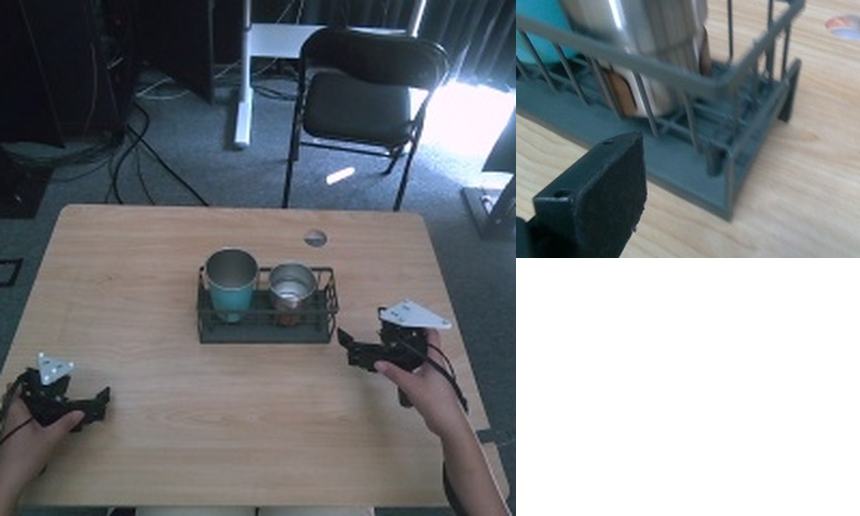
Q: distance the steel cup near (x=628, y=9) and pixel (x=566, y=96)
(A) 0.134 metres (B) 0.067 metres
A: (A) 0.134 metres
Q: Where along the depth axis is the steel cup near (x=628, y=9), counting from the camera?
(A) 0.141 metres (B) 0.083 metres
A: (A) 0.141 metres
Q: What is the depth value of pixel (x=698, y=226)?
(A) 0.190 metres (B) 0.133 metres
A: (A) 0.190 metres
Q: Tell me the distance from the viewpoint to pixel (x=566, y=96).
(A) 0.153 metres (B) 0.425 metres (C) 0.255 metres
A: (C) 0.255 metres
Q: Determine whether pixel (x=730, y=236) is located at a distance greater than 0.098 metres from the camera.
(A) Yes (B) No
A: (A) Yes
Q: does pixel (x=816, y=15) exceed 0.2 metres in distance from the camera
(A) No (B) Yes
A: (B) Yes
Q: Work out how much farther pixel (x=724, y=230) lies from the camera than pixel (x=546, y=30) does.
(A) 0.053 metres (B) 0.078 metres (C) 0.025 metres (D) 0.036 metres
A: (C) 0.025 metres
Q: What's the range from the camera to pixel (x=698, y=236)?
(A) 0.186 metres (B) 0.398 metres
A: (A) 0.186 metres
